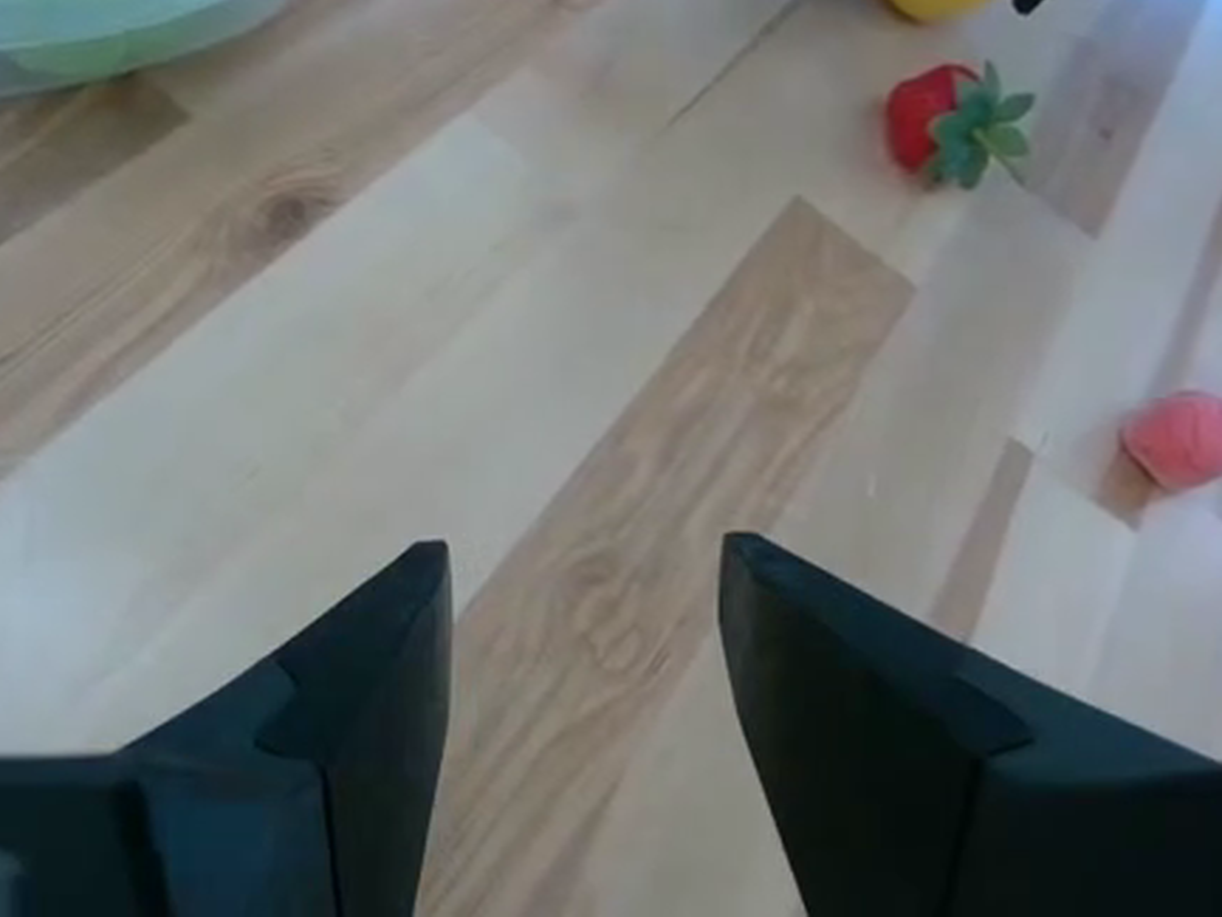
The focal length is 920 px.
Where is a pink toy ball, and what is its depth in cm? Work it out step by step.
Position in the image: (1186, 435)
Edge pixels: (1166, 395), (1209, 481)
Size in the image = √((1209 - 1166)² + (481 - 395)²) = 96 px
Real size ≈ 2.6 cm
Distance from the camera = focal length × real size / size in the image = 920 × 2.6 / 96 = 24.9 cm
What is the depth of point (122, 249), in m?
0.21
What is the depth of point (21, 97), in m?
0.22
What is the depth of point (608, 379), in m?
0.23
